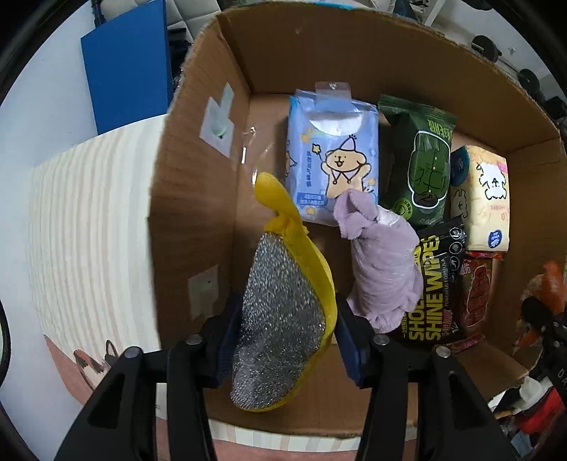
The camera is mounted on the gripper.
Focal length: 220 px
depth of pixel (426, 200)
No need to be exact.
135 mm, roughly.
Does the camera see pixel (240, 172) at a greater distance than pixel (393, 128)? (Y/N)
Y
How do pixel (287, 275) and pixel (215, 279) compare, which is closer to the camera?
Should be pixel (287, 275).
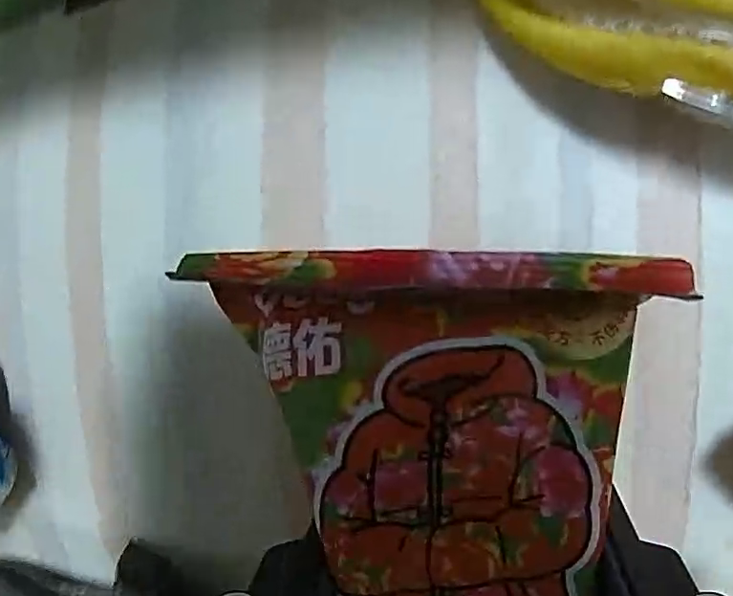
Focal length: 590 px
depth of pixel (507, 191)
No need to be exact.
103 mm, roughly.
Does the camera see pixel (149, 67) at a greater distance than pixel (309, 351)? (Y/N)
Y
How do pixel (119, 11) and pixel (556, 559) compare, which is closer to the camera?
Should be pixel (556, 559).
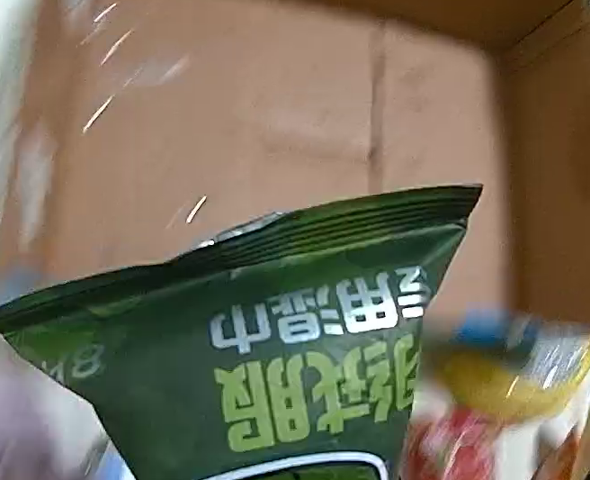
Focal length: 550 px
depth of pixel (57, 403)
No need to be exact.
285 mm, roughly.
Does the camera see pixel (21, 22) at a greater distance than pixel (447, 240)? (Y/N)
Y
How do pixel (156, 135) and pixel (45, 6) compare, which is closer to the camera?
Should be pixel (45, 6).
